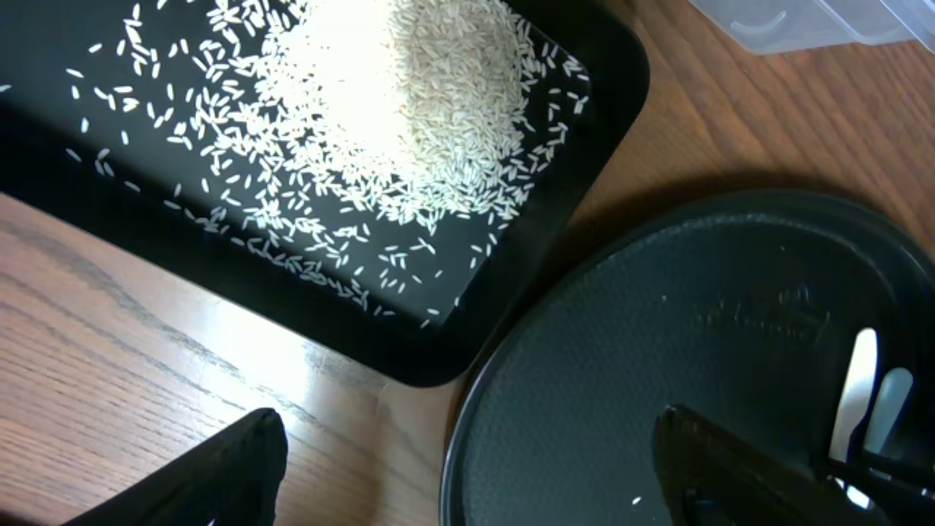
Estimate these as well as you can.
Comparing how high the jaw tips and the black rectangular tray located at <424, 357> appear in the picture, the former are lower.
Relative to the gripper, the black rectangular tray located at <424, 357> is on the left.
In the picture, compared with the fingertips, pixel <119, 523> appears lower.
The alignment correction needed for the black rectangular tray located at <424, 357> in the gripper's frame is 2.4 cm left and 8.1 cm down.
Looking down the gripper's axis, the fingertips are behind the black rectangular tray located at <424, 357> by 13.1 cm.
